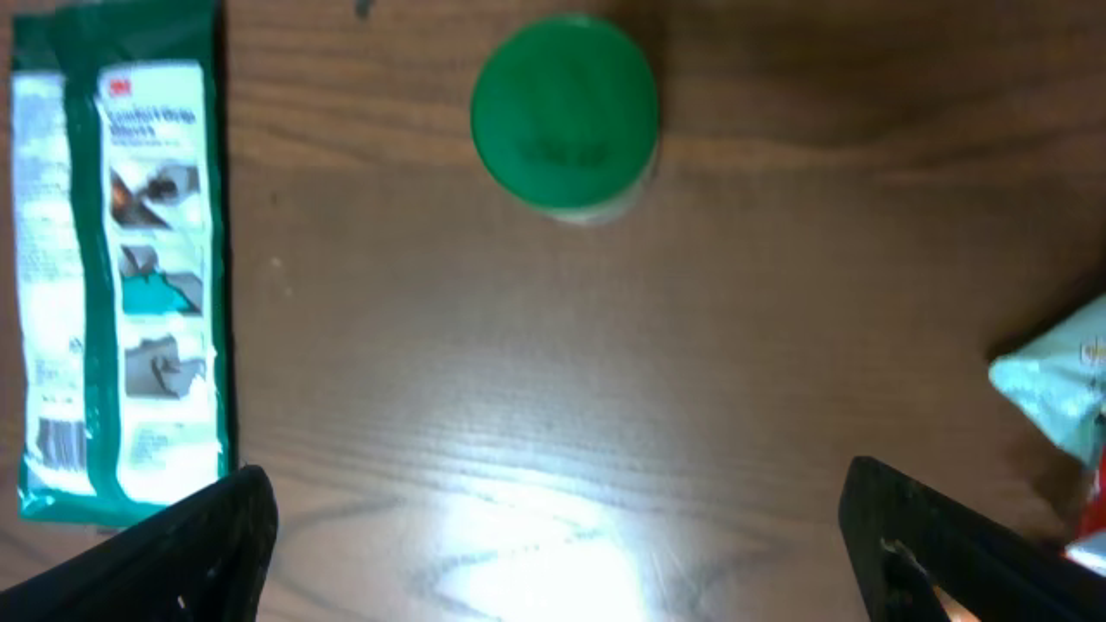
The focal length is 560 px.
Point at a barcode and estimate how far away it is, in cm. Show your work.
Position in the image: (63, 448)
Opposite edges: (61, 422), (61, 469)
Apparent size = 469 − 422 = 47 px
True size ≈ 2.8 cm
Distance from the camera = focal length × true size ÷ apparent size = 560 × 2.8 ÷ 47 = 33.4 cm
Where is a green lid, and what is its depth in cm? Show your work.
Position in the image: (565, 118)
Opposite edges: (472, 113), (657, 113)
Apparent size = 657 − 472 = 185 px
True size ≈ 6.4 cm
Distance from the camera = focal length × true size ÷ apparent size = 560 × 6.4 ÷ 185 = 19.4 cm
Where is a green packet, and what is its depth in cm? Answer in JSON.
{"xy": [116, 189], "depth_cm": 30.3}
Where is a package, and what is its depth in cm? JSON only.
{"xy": [1049, 377], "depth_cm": 22.9}
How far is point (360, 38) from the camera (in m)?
0.289
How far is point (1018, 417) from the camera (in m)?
0.249
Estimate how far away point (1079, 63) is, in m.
0.235
